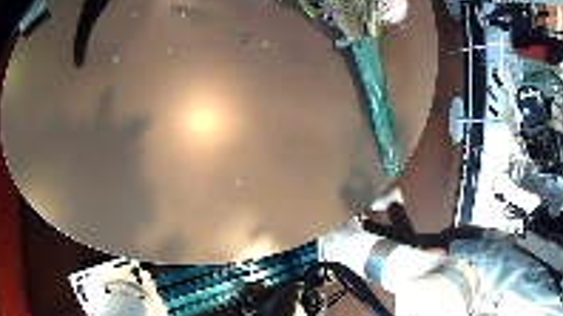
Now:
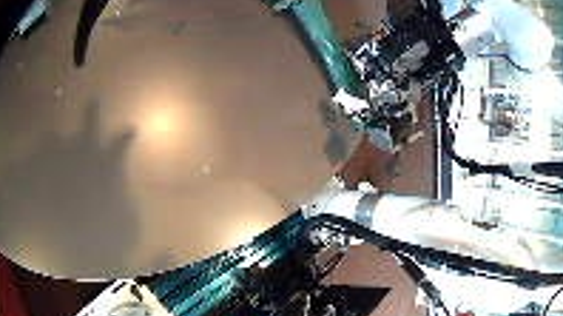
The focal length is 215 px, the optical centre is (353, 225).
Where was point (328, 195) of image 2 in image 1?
[347, 232]
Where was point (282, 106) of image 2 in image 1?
[322, 139]
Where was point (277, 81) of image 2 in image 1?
[322, 114]
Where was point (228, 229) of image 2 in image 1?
[243, 242]
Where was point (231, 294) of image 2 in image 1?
[229, 303]
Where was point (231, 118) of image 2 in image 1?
[273, 138]
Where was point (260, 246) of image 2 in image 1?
[267, 265]
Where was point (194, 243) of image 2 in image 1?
[207, 246]
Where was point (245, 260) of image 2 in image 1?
[250, 275]
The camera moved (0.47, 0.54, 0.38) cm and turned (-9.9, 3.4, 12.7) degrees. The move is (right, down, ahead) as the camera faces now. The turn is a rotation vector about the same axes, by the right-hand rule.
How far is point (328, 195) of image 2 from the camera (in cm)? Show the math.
Match in image 1: (347, 232)
Lens distortion: small
Corrected for the turn = (347, 232) rotated by (9.9, -3.4, -12.7) degrees = (332, 198)
Shift in x = 332 - 328 = 4 px, too small to triangulate
Depth ≈ 44.6 cm
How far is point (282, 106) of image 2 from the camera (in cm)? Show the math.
Match in image 1: (322, 139)
Lens distortion: too large to triangulate
Depth ≈ 29.0 cm
